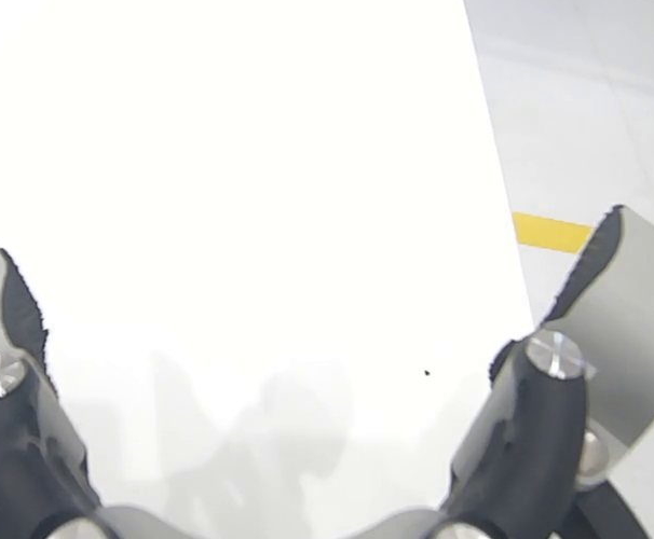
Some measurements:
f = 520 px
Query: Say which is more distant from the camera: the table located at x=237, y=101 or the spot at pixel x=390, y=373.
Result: The table located at x=237, y=101.
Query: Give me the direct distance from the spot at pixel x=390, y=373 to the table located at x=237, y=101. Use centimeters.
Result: About 16.6 centimeters.
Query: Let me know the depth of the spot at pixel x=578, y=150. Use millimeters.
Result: About 1543 millimeters.
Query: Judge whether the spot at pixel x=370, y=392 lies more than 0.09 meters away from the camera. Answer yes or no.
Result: Yes.
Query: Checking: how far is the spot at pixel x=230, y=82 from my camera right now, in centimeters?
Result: About 28.8 centimeters.
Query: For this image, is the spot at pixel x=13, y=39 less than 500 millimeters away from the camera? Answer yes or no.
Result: Yes.
